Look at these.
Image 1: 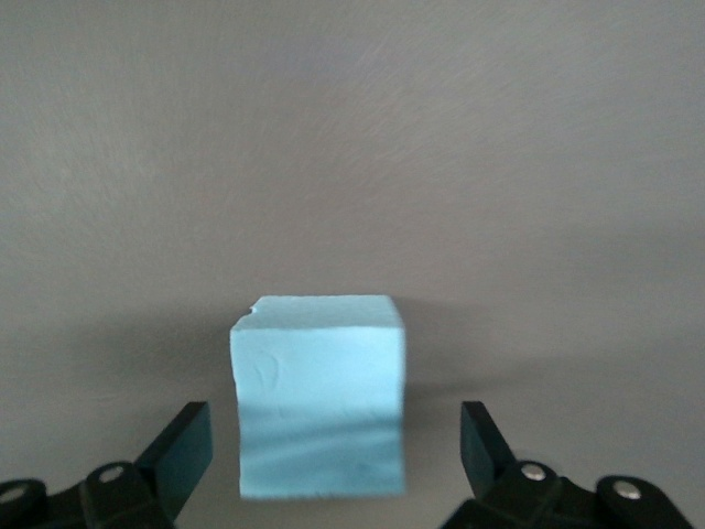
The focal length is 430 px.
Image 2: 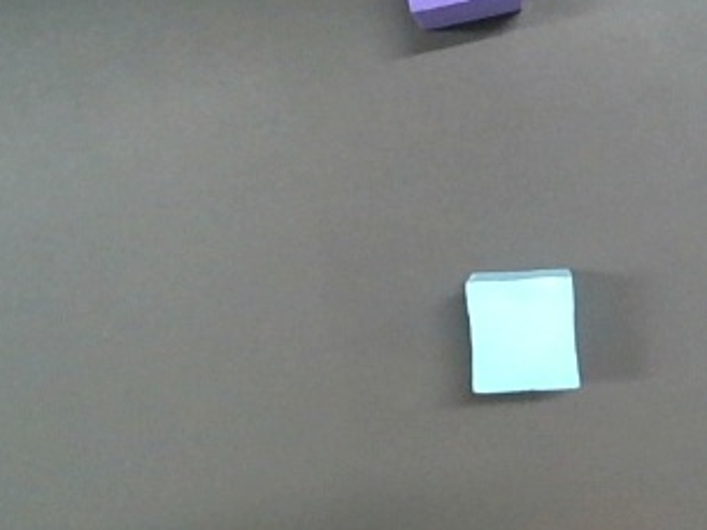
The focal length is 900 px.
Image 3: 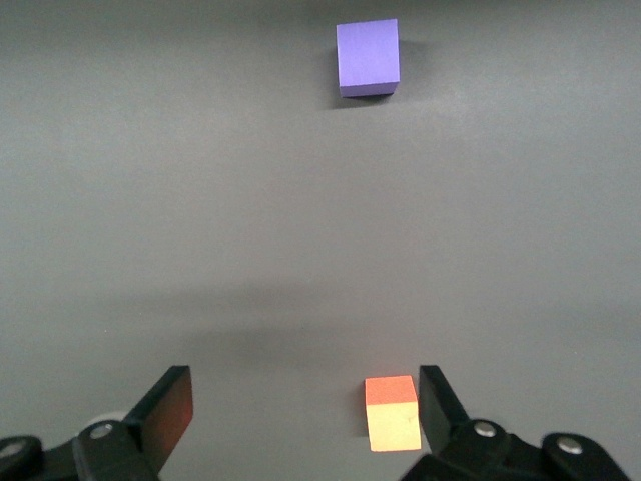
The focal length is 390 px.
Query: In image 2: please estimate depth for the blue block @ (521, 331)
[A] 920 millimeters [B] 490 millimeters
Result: B
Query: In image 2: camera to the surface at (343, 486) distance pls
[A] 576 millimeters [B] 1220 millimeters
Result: A
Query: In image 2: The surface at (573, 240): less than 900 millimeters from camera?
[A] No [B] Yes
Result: B
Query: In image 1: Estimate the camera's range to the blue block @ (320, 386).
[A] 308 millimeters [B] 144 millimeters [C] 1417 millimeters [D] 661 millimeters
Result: B
